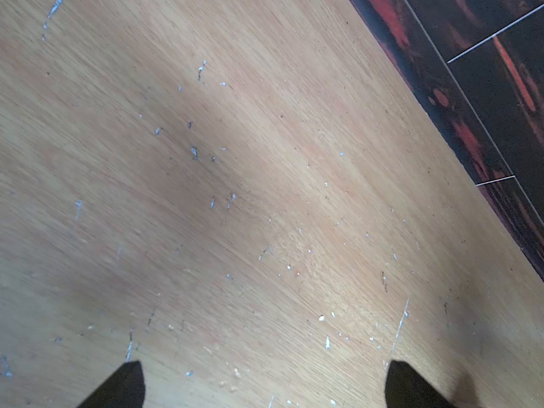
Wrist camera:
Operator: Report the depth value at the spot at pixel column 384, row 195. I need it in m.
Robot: 0.320 m
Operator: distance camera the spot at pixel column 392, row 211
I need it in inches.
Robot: 12.7 in
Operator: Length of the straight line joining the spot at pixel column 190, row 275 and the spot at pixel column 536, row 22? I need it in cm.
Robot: 43.7 cm
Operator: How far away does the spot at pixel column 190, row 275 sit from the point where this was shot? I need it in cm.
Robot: 16.9 cm
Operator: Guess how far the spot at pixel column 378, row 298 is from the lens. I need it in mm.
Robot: 269 mm
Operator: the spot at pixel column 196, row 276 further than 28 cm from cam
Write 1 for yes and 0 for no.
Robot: 0
